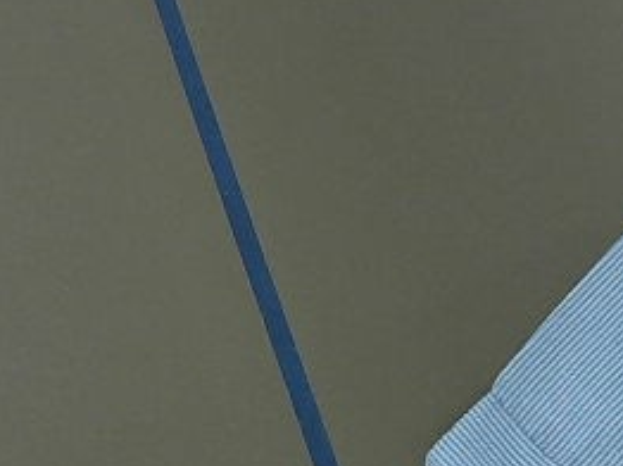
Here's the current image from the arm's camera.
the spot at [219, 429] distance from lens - 493 mm
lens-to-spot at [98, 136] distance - 547 mm
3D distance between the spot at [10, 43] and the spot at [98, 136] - 72 mm
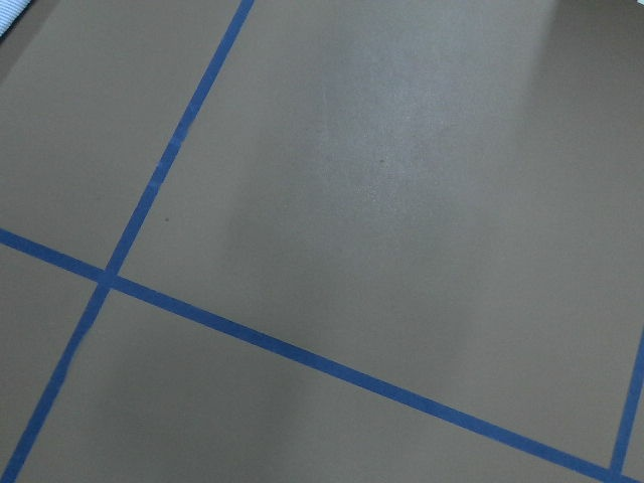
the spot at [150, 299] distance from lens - 342 mm
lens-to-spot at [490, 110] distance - 392 mm
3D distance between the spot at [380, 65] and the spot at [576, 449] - 336 mm
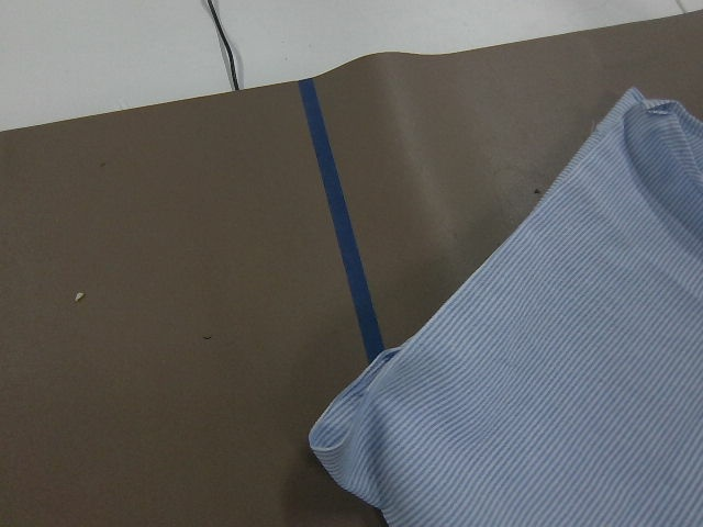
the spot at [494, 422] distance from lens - 255 mm
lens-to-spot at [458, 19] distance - 503 mm
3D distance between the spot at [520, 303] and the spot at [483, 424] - 67 mm
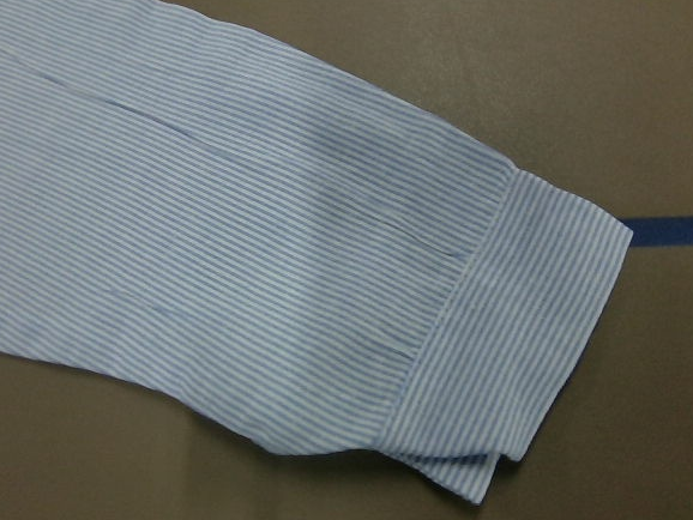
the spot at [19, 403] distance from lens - 204 mm
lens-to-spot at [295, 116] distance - 217 mm
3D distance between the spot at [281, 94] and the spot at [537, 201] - 107 mm
